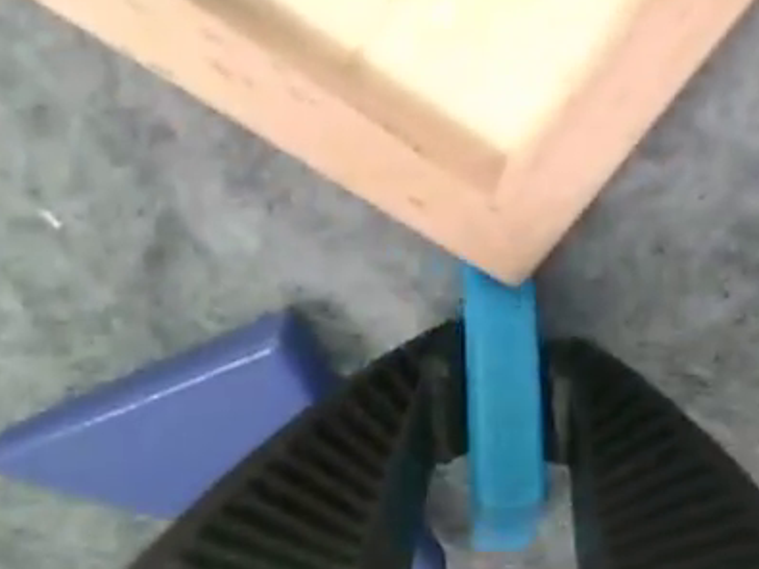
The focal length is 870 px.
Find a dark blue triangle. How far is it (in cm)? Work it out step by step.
Pixel: (166, 416)
Opposite edges: (48, 489), (329, 369)
Span in the image = sqrt((329 - 48)**2 + (489 - 369)**2) = 306 px
Physical span ~ 4.3 cm
Distance from the camera = focal length * physical span / span in the image = 870 * 4.3 / 306 = 12.2 cm
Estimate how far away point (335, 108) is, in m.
0.096
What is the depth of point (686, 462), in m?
0.098
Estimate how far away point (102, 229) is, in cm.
11.2
